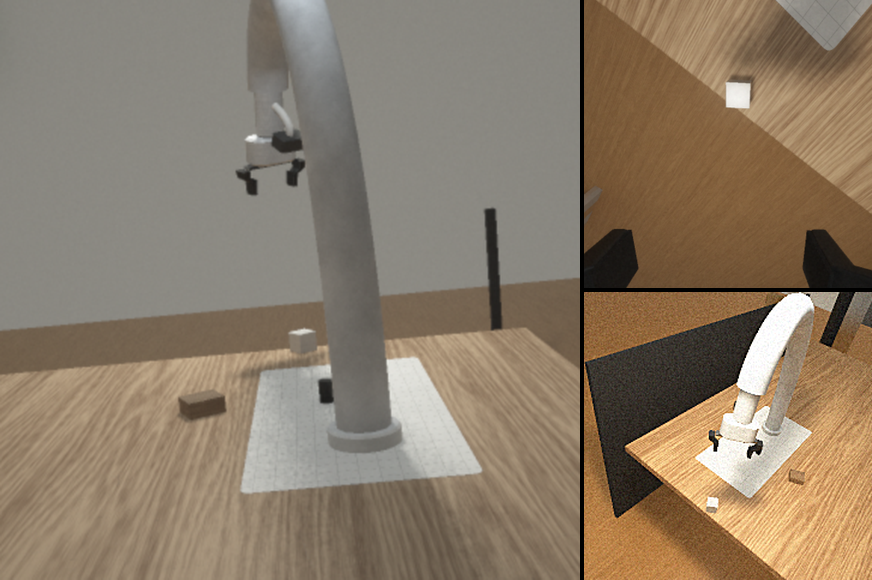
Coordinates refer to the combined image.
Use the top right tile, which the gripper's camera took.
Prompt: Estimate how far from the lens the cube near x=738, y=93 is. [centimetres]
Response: 32.0 cm.

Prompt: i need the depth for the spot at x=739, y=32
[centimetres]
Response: 32.5 cm.

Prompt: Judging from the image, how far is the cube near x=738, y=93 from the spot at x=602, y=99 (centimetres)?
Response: 101.2 cm.

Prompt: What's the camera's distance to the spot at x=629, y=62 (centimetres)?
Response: 103.7 cm.

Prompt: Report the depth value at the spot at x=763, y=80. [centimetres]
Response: 34.2 cm.

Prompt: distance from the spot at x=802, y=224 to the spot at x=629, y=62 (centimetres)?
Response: 123.4 cm.

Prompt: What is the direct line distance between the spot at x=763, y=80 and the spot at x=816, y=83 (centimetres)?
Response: 8.0 cm.

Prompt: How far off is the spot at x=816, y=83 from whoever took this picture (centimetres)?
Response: 33.2 cm.

